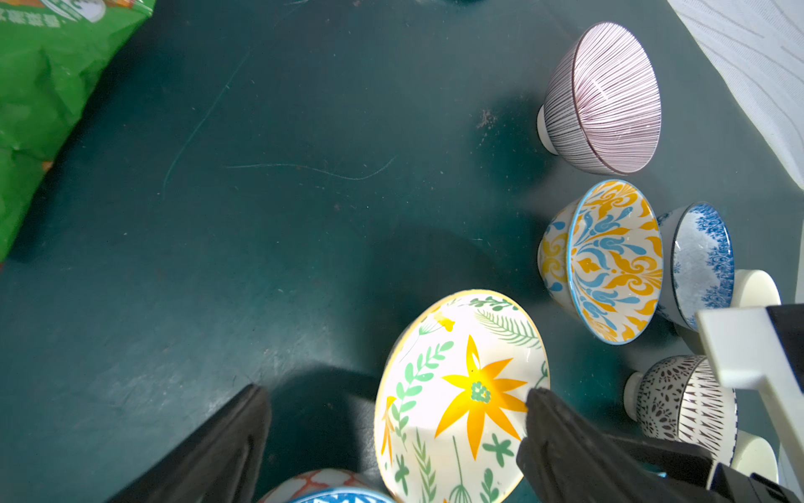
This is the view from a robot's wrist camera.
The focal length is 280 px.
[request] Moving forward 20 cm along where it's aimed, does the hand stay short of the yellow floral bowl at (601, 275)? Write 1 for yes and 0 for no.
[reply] 0
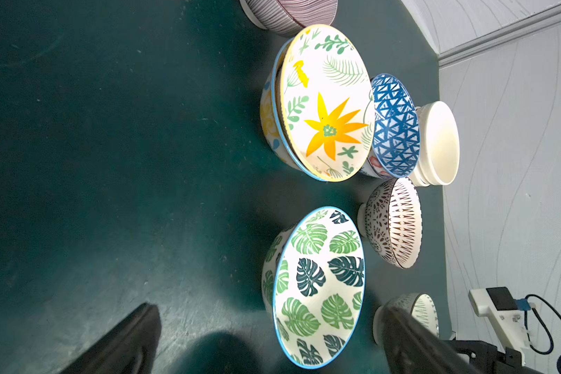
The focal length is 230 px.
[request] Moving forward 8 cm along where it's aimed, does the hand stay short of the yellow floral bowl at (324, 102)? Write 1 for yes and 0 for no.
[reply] 1
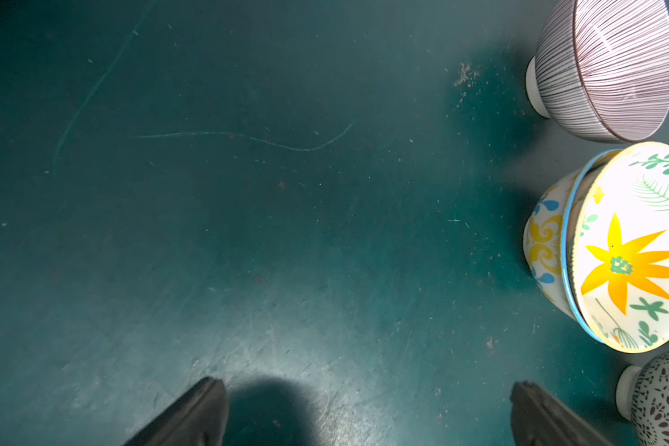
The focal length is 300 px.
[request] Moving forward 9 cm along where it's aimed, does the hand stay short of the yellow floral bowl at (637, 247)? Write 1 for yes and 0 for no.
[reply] 1
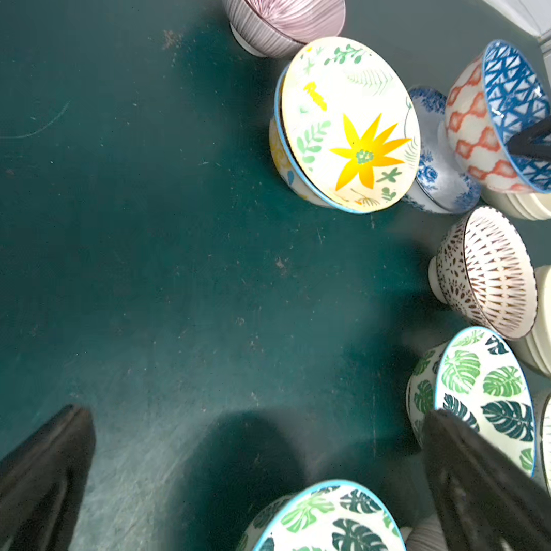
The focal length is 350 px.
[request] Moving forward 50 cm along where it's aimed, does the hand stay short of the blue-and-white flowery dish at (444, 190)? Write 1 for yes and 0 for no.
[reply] 0
